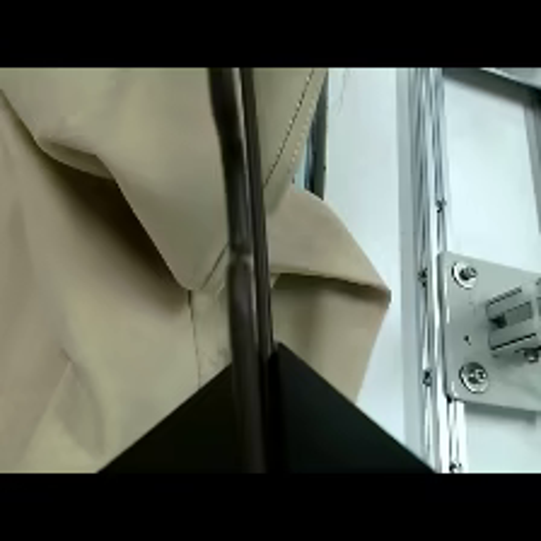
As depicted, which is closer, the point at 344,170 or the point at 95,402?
the point at 95,402

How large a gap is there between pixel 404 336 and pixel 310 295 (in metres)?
0.069

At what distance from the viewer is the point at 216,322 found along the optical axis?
0.307 metres

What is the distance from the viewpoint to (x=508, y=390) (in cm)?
35.9

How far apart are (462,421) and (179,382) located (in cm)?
17.7

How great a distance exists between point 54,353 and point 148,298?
0.053 m

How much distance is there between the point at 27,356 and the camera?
281 millimetres

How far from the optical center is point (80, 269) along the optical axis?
0.274m

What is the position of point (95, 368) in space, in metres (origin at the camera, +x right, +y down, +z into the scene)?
(-0.070, 0.040, 0.259)

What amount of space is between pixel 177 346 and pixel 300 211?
4.60 inches

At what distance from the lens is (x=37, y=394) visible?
0.274 meters

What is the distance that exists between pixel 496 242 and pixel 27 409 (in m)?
0.331

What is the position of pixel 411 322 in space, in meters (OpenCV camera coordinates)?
(0.102, 0.028, 0.374)

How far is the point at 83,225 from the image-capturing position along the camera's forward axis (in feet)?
0.921

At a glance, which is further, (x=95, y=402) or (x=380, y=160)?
(x=380, y=160)

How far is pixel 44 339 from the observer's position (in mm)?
284

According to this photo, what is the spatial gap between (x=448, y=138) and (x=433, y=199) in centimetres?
6.5

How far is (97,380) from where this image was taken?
25.7 centimetres

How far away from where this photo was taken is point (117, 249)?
0.283 meters

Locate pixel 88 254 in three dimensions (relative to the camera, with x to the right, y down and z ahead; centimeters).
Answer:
(-7.9, -1.2, 27.7)

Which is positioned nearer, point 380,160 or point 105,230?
point 105,230
